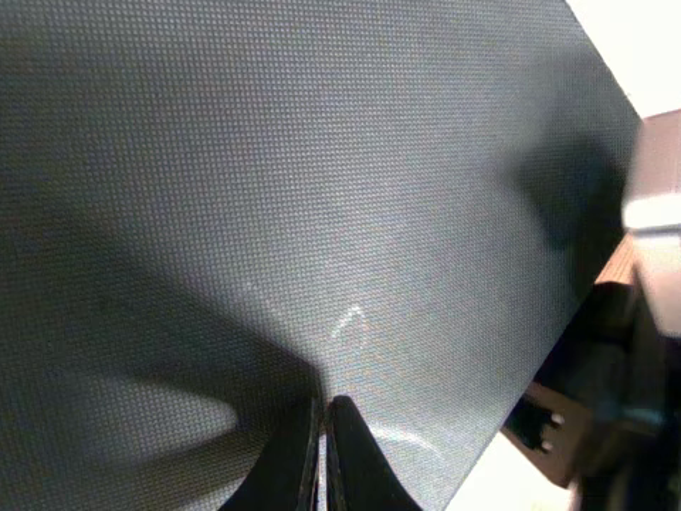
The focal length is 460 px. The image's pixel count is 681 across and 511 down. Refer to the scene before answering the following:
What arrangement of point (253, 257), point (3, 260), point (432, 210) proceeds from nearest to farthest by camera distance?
point (3, 260) < point (253, 257) < point (432, 210)

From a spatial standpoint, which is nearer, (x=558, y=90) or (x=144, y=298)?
(x=144, y=298)

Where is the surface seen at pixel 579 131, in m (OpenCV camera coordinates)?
(0.065, -0.034, 0.129)

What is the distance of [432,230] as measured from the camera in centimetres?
11.1

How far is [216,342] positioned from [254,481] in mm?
32

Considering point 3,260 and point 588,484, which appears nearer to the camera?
point 3,260

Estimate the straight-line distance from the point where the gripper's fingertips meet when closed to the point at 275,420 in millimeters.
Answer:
8

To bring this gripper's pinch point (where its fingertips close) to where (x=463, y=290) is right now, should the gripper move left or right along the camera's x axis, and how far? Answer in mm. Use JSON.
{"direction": "right", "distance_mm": 37}

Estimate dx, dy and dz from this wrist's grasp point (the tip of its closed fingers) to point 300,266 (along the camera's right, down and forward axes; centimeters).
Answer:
(-0.3, -3.2, 0.0)

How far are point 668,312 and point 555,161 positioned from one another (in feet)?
0.15

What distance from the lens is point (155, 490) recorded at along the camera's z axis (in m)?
0.09

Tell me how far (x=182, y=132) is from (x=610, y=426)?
12.8 centimetres

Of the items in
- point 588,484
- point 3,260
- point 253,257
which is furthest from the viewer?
point 588,484

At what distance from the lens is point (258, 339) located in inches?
3.59

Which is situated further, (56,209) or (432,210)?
(432,210)

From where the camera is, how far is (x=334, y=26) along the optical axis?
93mm

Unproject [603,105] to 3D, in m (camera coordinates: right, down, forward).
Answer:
(0.074, -0.042, 0.133)

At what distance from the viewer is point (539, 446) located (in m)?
0.16

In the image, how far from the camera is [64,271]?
7.3cm

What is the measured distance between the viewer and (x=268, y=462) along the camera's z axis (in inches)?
2.56

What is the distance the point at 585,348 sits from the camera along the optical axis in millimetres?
139

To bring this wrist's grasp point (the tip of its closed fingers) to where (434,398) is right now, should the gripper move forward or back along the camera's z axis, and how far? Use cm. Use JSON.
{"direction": "forward", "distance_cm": 2.2}

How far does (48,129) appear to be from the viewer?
6.9 cm

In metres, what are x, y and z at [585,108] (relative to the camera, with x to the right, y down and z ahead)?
(0.067, -0.040, 0.129)

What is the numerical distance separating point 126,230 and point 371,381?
0.06m

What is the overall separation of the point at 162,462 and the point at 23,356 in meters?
0.03
